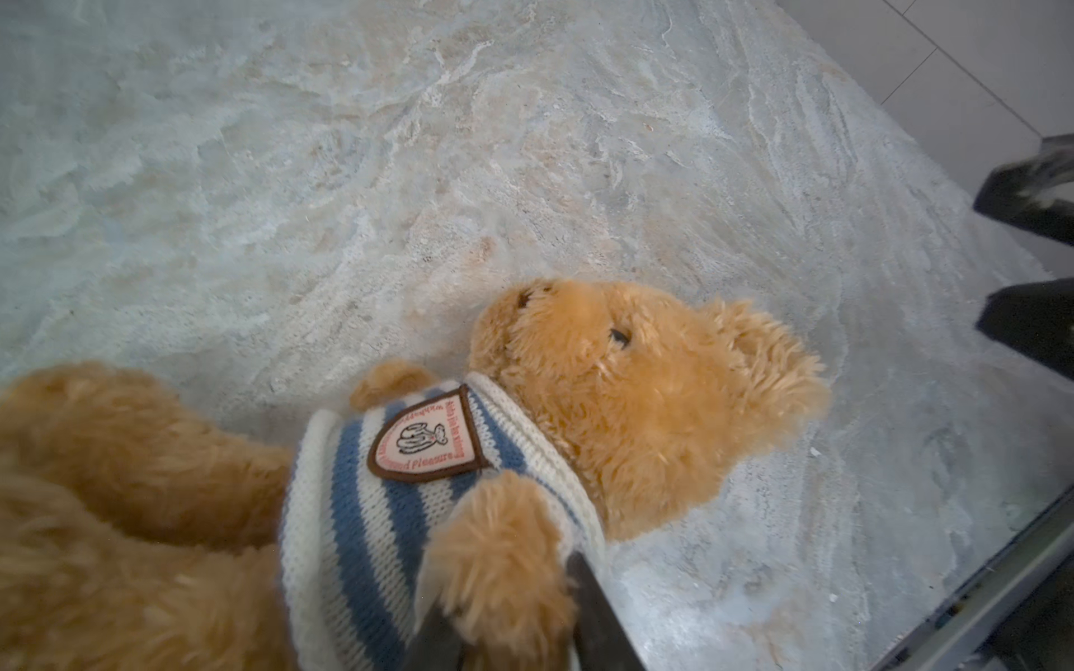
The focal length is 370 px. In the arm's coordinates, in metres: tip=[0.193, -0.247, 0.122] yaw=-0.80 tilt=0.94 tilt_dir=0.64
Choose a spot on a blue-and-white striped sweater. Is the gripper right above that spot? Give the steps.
Blue-and-white striped sweater: at (359, 510)
Going straight down, the gripper lands at: (514, 574)
Error right in the image ≈ -0.043 m
Error up in the image ≈ 0.016 m
Image right, in the arm's axes = (cos(yaw), sin(yaw)) = (cos(-0.80), sin(-0.80)) = (0.697, -0.717)
Image up, in the arm's axes = (-sin(yaw), cos(yaw)) = (0.717, 0.697)
Move = error right × image right + error up × image up = -0.043 × (0.697, -0.717) + 0.016 × (0.717, 0.697) = (-0.018, 0.042) m
Target = tip + move = (0.193, -0.247) + (-0.018, 0.042) = (0.175, -0.205) m
Distance to move = √((-0.018)² + 0.042²) = 0.046 m
Lined up (within 0.02 m)? 0.046 ≥ 0.02, so no
